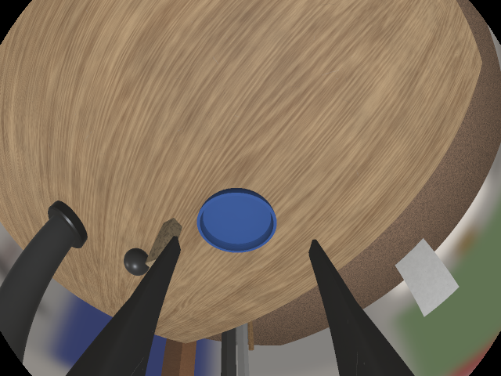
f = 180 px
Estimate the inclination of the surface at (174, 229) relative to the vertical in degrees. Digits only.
0
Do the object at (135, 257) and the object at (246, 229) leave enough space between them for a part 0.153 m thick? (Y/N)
N.
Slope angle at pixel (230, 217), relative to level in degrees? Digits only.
0
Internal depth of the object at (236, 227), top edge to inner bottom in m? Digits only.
0.010
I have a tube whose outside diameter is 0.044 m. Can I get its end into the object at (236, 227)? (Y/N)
Y.
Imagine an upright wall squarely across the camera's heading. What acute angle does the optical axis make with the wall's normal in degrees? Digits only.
60
